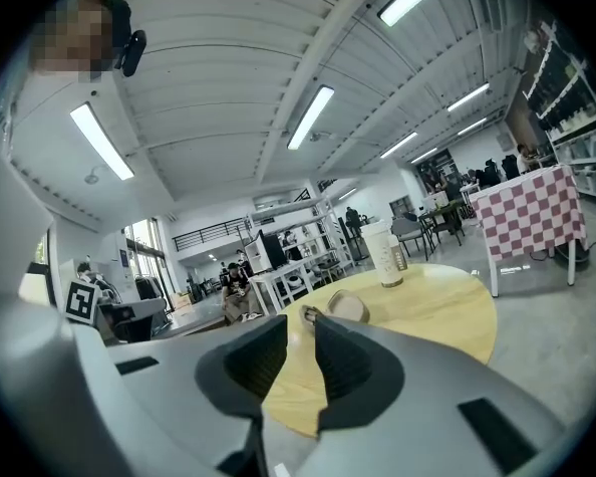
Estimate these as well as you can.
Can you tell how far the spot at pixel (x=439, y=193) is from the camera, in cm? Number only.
189.4
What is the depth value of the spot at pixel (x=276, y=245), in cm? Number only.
209.4
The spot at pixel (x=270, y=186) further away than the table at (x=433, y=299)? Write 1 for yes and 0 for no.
1
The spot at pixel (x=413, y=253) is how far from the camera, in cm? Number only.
241.2
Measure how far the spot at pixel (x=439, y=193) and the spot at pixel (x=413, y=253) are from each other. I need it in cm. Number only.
117.1
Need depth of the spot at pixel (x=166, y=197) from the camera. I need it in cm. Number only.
237.4
